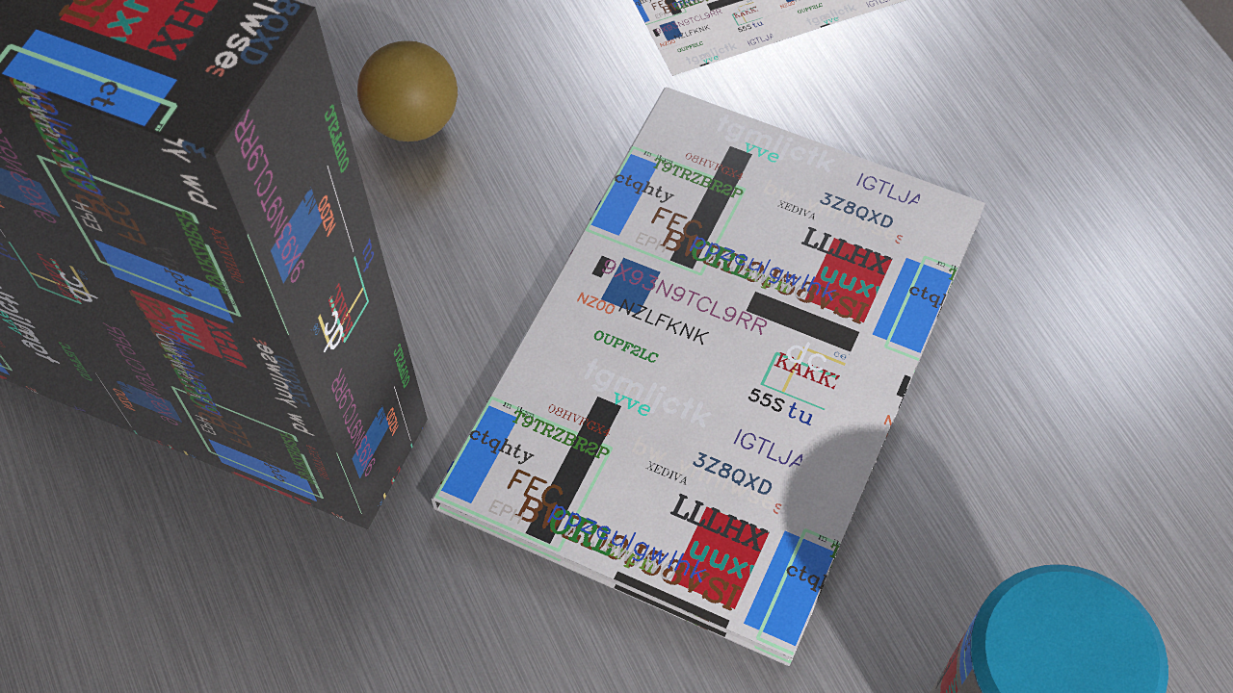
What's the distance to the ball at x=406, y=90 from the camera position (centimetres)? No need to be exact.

About 74 centimeters.

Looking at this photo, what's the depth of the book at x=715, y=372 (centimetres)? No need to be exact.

The camera is 70 centimeters from the book at x=715, y=372.

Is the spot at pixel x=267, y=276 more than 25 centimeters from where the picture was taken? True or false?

true

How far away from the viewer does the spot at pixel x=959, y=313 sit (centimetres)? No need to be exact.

It's about 73 centimeters away.

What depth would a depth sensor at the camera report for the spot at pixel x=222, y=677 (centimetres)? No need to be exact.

About 65 centimeters.

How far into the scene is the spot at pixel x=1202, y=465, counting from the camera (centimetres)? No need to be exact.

I'd say 69 centimeters.

